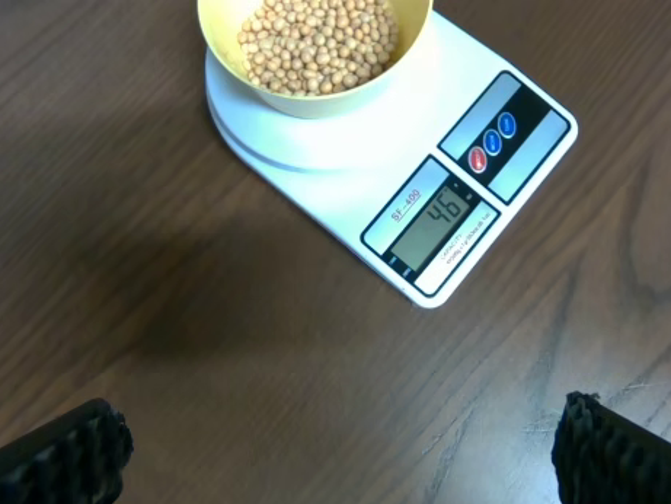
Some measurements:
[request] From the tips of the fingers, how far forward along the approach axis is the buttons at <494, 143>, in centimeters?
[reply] 21.6 centimeters
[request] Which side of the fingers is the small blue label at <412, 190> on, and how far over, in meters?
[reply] Right 0.041 meters
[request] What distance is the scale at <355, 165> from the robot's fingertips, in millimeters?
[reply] 198 millimeters
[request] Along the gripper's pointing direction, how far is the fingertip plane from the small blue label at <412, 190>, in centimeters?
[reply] 19.8 centimeters
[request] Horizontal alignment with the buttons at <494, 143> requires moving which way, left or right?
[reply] Right
